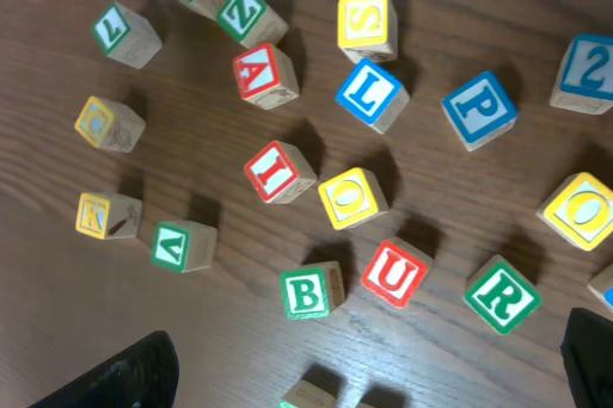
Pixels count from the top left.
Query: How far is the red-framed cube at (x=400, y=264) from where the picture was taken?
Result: ~22.0 cm
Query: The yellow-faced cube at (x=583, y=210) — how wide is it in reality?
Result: ~3.3 cm
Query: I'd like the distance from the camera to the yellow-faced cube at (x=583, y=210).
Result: ~19.3 cm
